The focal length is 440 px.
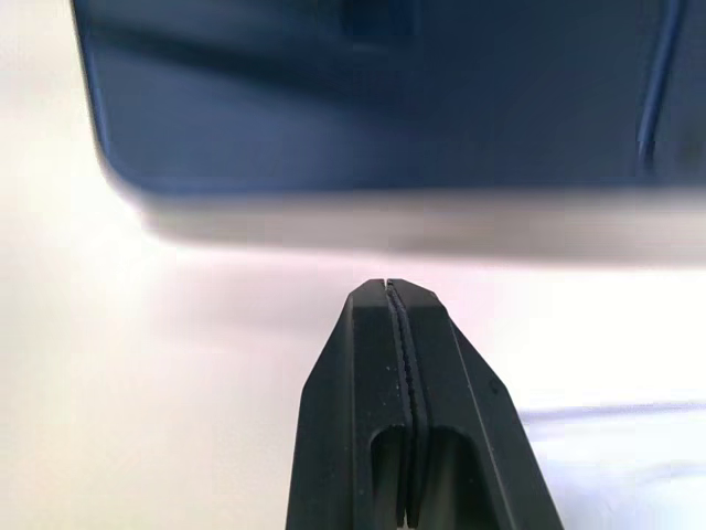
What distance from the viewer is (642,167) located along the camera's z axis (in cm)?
11.7

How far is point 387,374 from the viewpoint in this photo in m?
0.063

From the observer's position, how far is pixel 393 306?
77 mm

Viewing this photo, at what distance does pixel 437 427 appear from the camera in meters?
0.057

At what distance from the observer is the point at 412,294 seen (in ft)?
0.267

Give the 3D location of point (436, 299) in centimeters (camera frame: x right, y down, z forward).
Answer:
(1.6, 0.6, 7.9)

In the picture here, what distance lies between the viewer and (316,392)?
0.211ft

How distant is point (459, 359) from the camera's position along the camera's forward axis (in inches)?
2.63

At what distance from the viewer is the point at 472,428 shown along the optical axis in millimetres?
57

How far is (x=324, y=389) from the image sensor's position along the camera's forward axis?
0.064 metres

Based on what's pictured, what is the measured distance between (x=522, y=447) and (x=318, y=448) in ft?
0.089

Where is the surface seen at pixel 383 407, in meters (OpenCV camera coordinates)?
(0.005, 0.019, 0.059)

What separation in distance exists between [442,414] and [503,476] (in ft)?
0.033

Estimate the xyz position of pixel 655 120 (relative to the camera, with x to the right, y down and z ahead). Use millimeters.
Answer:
(83, -39, 115)
